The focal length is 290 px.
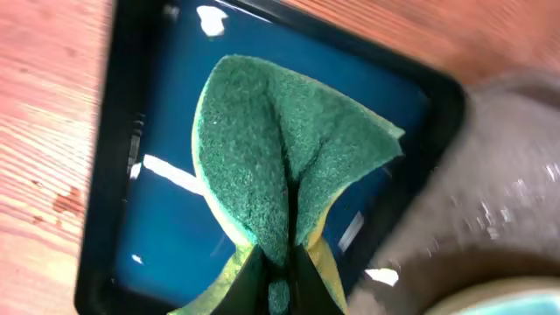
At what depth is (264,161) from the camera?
10.3cm

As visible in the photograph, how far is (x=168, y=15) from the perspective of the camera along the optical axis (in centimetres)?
16.7

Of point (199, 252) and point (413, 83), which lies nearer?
point (413, 83)

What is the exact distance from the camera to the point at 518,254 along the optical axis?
211 mm

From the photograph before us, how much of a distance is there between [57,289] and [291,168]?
30.2 cm

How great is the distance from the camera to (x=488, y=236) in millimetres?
207

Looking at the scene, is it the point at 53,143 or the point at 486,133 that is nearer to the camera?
the point at 486,133

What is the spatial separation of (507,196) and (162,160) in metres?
0.244

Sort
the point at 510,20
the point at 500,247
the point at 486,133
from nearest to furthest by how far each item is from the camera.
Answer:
the point at 510,20
the point at 486,133
the point at 500,247

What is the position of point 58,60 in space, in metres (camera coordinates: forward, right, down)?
(0.188, -0.149, -0.065)

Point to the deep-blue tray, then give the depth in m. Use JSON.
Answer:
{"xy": [150, 236], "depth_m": 0.230}

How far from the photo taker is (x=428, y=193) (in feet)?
0.650

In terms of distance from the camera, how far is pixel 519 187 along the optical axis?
191mm

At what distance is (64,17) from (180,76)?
0.270ft

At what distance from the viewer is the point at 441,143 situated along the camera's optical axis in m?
0.180

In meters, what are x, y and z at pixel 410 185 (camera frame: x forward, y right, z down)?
(0.191, 0.088, 0.019)

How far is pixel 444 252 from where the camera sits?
0.216m

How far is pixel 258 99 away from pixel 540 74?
171mm
